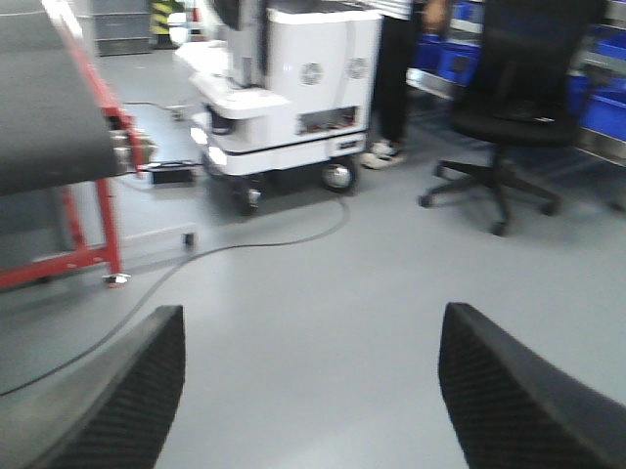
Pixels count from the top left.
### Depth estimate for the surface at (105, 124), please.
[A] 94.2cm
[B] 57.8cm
[A]

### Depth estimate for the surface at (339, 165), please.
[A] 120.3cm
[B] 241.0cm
[B]

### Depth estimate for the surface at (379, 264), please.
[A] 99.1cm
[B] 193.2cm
[B]

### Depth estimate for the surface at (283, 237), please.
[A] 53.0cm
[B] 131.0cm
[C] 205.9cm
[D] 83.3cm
[C]

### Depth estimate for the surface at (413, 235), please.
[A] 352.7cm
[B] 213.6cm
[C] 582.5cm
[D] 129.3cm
[B]

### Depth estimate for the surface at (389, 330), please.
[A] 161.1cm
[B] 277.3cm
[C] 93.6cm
[A]

